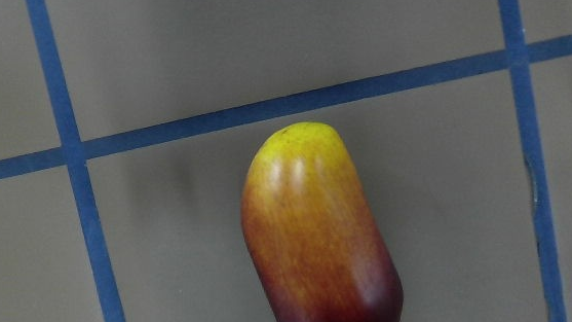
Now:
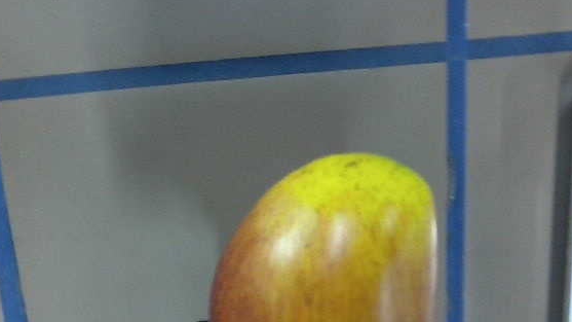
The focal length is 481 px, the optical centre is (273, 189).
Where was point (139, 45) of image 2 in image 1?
[213, 92]
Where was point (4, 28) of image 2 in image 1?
[93, 93]
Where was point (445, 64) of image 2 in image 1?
[507, 70]
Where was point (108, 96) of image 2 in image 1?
[189, 142]
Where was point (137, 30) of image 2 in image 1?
[210, 79]
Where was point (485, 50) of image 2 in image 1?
[547, 52]
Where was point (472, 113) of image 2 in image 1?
[543, 115]
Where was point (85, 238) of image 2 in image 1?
[179, 277]
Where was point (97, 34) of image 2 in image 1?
[174, 87]
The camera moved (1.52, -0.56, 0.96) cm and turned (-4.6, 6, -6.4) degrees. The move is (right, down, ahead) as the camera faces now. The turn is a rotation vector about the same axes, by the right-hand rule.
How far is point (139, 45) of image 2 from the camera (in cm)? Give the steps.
Match in image 1: (213, 92)
Lens distortion: small
Without the rotation = (213, 92) rotated by (4.6, -6, 6.4) degrees = (173, 40)
Shift in x = 173 - 139 = 34 px
Pixels from centre = 173 - 273 = -100 px
Depth = (focal length · move right - pixels from centre · move ahead) / shift = (481 · 1.52 - (-100) · 0.96) / 34 = (731.12 - (-96)) / 34 = 827.12 / 34 = 24.3 cm
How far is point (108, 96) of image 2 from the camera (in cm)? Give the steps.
Match in image 1: (189, 142)
Lens distortion: small
Without the rotation = (189, 142) rotated by (4.6, -6, 6.4) degrees = (143, 89)
Shift in x = 143 - 108 = 35 px
Pixels from centre = 143 - 273 = -130 px
Depth = (focal length · move right - pixels from centre · move ahead) / shift = (481 · 1.52 - (-130) · 0.96) / 35 = (731.12 - (-124.8)) / 35 = 855.92 / 35 = 24.5 cm
